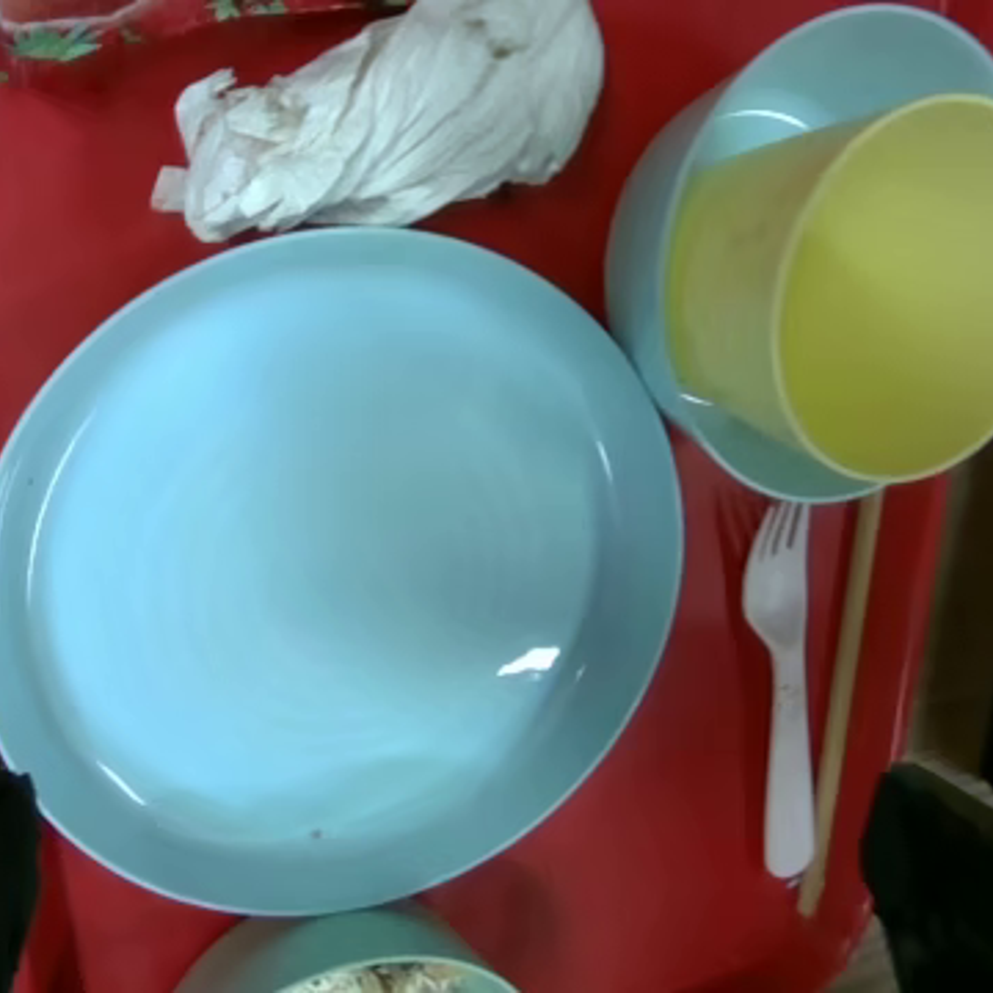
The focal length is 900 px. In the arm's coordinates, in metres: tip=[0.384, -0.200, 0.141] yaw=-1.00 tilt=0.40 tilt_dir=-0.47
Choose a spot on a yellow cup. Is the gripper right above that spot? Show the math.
Yellow cup: at (875, 354)
Where the gripper would land: (252, 492)
Offset right in the image ≈ 0.136 m
Offset up in the image ≈ 0.038 m
Image right, in the arm's axes = (cos(yaw), sin(yaw)) = (cos(-1.00), sin(-1.00)) = (0.540, -0.841)
Image up, in the arm's axes = (-sin(yaw), cos(yaw)) = (0.841, 0.540)
Move = offset right × image right + offset up × image up = 0.136 × (0.540, -0.841) + 0.038 × (0.841, 0.540) = (0.105, -0.094) m
Target = tip + move = (0.384, -0.200) + (0.105, -0.094) = (0.489, -0.294) m
Distance to move = √(0.105² + (-0.094)²) = 0.141 m
Lined up (within 0.02 m)? 0.141 ≥ 0.02, so no
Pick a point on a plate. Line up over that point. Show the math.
Plate: at (324, 569)
Where the gripper would land: (252, 492)
Offset right in the image ≈ 0.017 m
Offset up in the image ≈ -0.023 m
Image right, in the arm's axes = (cos(yaw), sin(yaw)) = (cos(-1.00), sin(-1.00)) = (0.540, -0.841)
Image up, in the arm's axes = (-sin(yaw), cos(yaw)) = (0.841, 0.540)
Move = offset right × image right + offset up × image up = 0.017 × (0.540, -0.841) + (-0.023) × (0.841, 0.540) = (-0.010, -0.027) m
Target = tip + move = (0.384, -0.200) + (-0.010, -0.027) = (0.374, -0.227) m
Distance to move = √((-0.010)² + (-0.027)²) = 0.029 m
Lined up before moving (within 0.02 m)? 0.029 ≥ 0.02, so no
